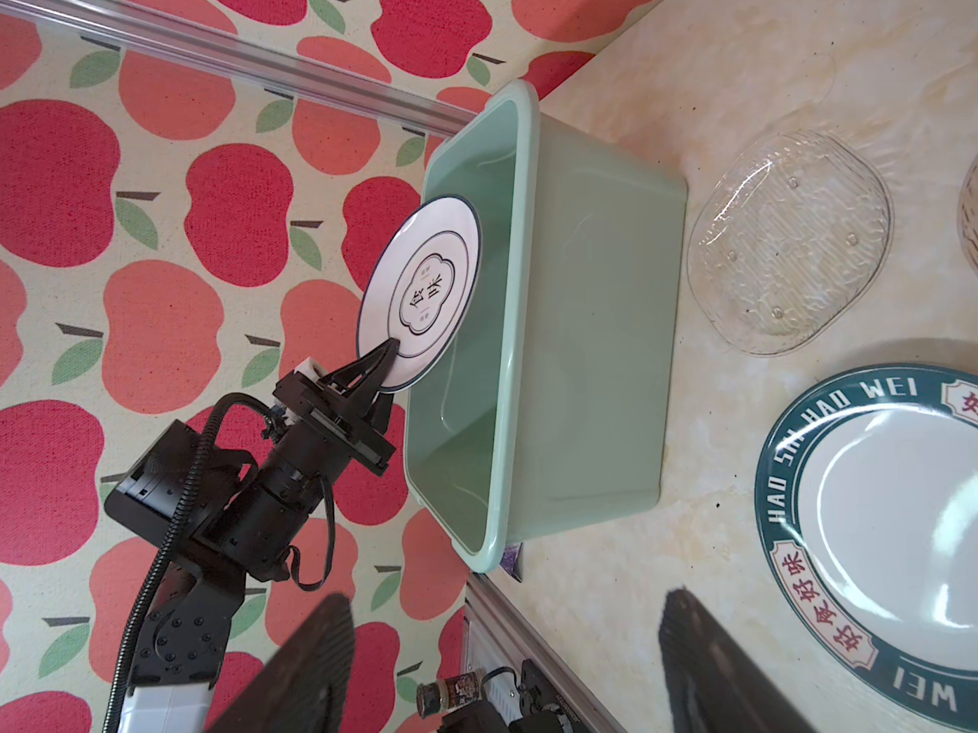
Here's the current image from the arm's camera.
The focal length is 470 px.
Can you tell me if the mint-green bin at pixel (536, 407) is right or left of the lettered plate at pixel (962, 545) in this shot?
Left.
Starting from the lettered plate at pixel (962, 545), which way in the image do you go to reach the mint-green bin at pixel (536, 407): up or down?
Up.
